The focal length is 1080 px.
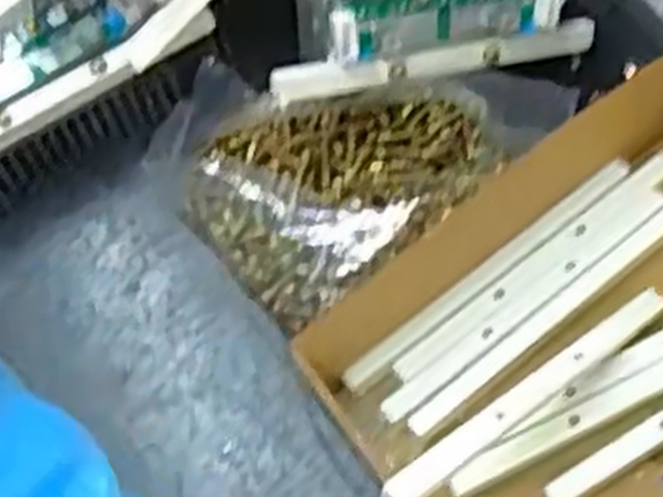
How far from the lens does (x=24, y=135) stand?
0.57m

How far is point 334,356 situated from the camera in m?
0.51

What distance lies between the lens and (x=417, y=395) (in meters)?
0.51

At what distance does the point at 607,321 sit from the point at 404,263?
0.10 meters

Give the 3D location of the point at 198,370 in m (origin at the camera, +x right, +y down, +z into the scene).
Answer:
(-0.066, 0.061, 0.549)

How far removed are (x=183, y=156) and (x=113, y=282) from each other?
0.248 feet

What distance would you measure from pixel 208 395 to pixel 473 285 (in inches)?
5.61

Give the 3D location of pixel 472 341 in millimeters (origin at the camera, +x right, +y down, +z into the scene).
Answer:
(69, 45, 521)

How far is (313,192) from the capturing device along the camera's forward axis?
1.837 ft

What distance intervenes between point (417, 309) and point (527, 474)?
3.75 inches

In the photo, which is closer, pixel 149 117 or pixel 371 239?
pixel 371 239

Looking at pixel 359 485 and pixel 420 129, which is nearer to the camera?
pixel 359 485

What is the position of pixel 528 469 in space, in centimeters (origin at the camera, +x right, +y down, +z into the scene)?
(9.0, 10.1, 48.6)

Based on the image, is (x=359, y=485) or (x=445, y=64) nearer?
(x=359, y=485)

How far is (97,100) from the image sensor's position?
0.58m

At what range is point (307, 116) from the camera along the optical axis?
0.58 metres

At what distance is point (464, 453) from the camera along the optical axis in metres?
0.43

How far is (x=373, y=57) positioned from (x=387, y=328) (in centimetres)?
13.9

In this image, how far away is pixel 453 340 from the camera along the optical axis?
0.53m

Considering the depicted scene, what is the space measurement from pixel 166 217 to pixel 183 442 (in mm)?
126

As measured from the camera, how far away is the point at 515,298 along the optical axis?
0.53 metres
